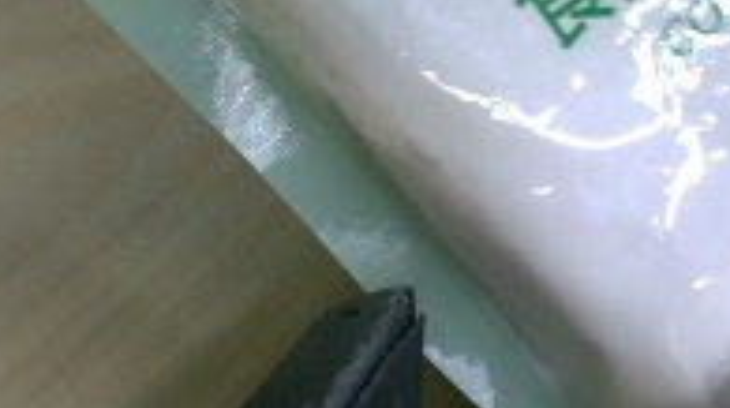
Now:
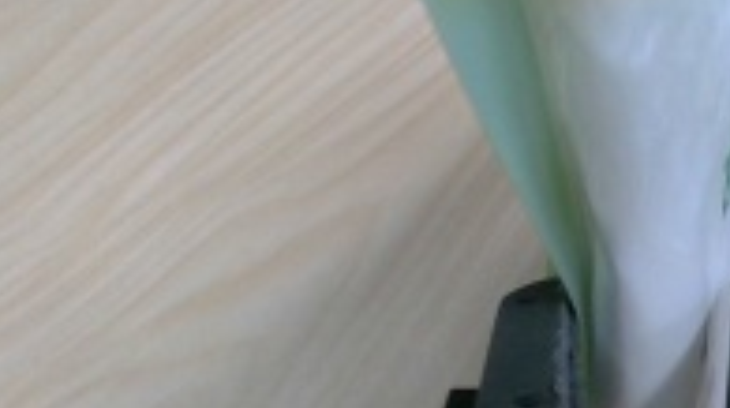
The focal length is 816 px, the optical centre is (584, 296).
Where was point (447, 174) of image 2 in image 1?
hidden
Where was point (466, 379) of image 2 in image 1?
[262, 379]
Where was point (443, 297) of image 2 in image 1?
[251, 244]
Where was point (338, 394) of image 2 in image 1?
[40, 374]
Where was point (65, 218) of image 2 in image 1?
out of view
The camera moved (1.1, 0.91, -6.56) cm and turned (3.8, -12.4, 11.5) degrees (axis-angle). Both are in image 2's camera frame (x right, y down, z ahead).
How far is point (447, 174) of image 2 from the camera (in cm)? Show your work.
Match in image 1: hidden, so can't triangulate
Depth ≈ 25.1 cm
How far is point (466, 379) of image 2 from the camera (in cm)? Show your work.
Match in image 1: (262, 379)
Lens distortion: small
Corrected for the turn = (262, 379) rotated by (-3.8, 12.4, -11.5) degrees = (476, 471)
Shift in y = 471 - 379 = 92 px
Pixels from centre = 471 - 296 = 175 px
Depth = (focal length × move down - pixels from centre × move ahead) / shift = (816 × 0.91 - 175 × (-6.56)) / 92 = (742.56 - (-1148)) / 92 = 1890.56 / 92 = 20.5 cm
